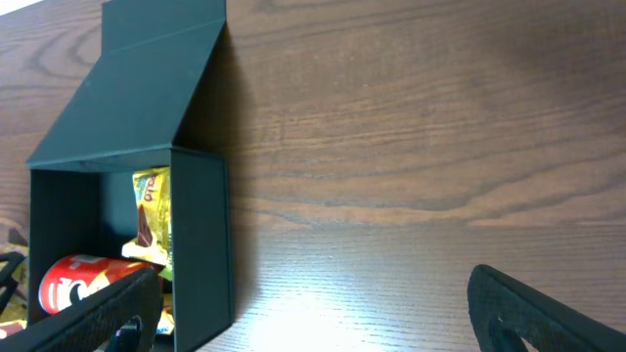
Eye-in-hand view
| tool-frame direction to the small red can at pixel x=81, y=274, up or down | down |
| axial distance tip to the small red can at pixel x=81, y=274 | 7.0in |
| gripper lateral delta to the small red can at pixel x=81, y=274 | 9.3in left |
